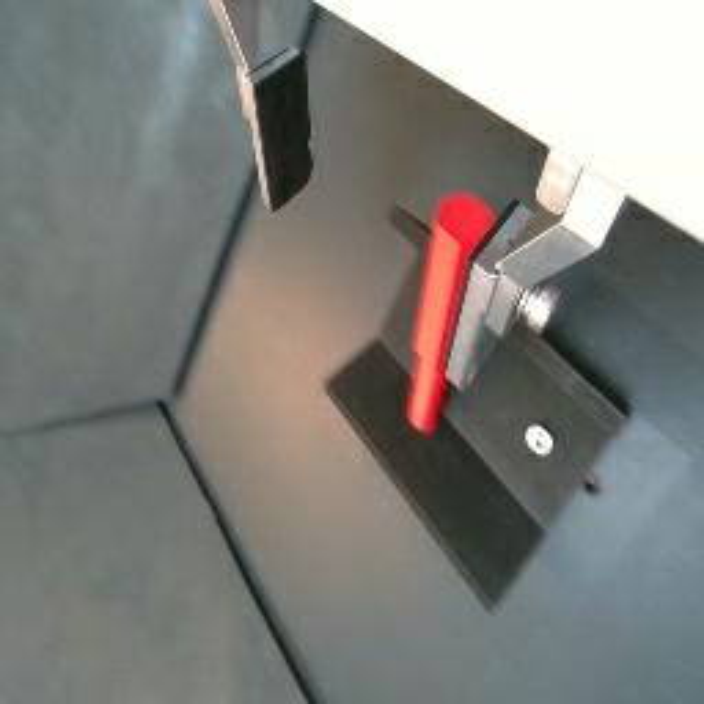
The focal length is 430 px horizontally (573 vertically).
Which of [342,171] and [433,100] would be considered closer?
[433,100]

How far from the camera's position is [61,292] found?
13.70 inches

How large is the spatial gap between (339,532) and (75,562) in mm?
214

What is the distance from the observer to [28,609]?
0.314 m

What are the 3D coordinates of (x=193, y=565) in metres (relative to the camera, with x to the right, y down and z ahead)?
(-0.116, 0.124, 0.329)

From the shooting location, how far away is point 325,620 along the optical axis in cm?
28.7

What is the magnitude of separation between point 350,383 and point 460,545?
0.086m

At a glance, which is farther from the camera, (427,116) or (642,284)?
(427,116)

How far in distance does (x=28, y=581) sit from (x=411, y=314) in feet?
1.062

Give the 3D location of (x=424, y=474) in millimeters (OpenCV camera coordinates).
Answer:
(41, 46, 216)

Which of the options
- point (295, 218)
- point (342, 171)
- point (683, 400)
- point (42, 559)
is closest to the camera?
point (683, 400)

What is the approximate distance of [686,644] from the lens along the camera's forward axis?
179 millimetres

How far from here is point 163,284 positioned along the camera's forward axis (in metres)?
0.349

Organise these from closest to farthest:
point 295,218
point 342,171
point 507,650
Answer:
1. point 507,650
2. point 342,171
3. point 295,218

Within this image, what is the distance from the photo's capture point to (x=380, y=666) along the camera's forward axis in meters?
0.262

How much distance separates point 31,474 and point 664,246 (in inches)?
18.07

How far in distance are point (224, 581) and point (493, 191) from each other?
0.906ft

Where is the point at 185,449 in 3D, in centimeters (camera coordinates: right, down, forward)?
(-14.1, 6.5, 37.9)

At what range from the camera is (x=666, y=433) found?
0.184 m

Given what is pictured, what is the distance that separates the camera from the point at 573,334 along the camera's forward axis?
205 mm

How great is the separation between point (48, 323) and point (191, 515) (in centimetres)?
17.1

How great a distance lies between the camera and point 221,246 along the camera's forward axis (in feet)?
1.121
